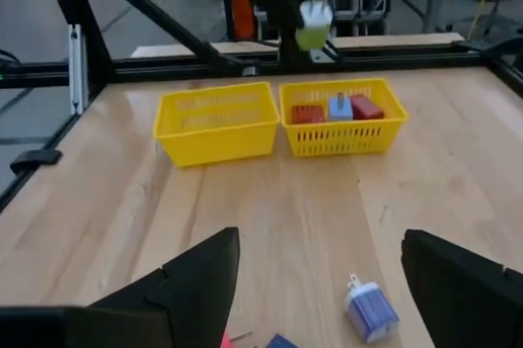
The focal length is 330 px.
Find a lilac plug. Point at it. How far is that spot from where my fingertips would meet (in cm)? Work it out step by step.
Where the fingertips would meet: pixel (319, 239), depth ≈ 10.9 cm
Lilac plug: pixel (371, 309), depth ≈ 24.5 cm
Ahead = object depth − fingertip depth = 24.5 − 10.9 = 13.6 cm
Right of the fingertips ≈ 5.2 cm
Down from the fingertips ≈ 7.5 cm
Straight-line distance = √(ahead² + right² + down²) = √(13.6² + 5.2² + 7.5²) = 16.4 cm
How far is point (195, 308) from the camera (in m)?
0.070
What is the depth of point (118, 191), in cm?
39.3
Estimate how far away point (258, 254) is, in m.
0.320
